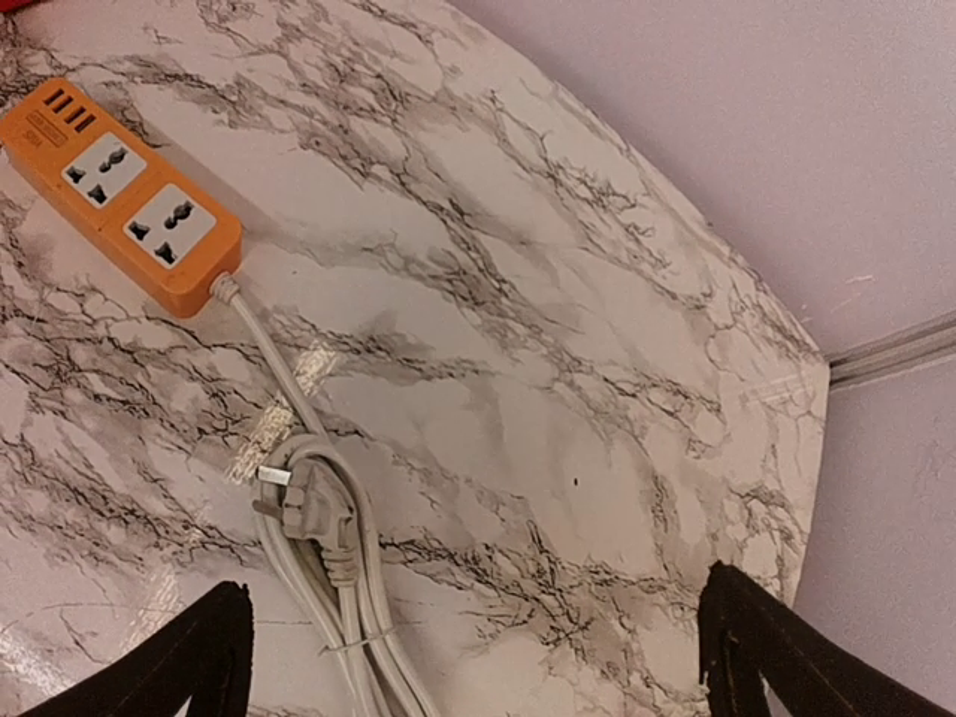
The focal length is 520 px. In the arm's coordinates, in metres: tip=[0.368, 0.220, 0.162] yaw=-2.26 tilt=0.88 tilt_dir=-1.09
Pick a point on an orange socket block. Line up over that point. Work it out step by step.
Orange socket block: pixel (130, 202)
Spot straight below the gripper: (342, 568)
Gap right in the image ≈ -0.116 m
Gap up in the image ≈ 0.152 m
Image right, in the arm's axes = (cos(yaw), sin(yaw)) = (cos(-2.26), sin(-2.26)) = (-0.636, -0.772)
Image up, in the arm's axes = (-sin(yaw), cos(yaw)) = (0.772, -0.636)
Move = gap right · image right + gap up · image up = -0.116 · (-0.636, -0.772) + 0.152 · (0.772, -0.636) = (0.191, -0.007) m
New position = tip + move = (0.368, 0.220) + (0.191, -0.007) = (0.559, 0.213) m
Length of the move = √(0.191² + (-0.007)²) = 0.191 m
Lined up before the move (within 0.02 m)? 0.191 ≥ 0.02, so no
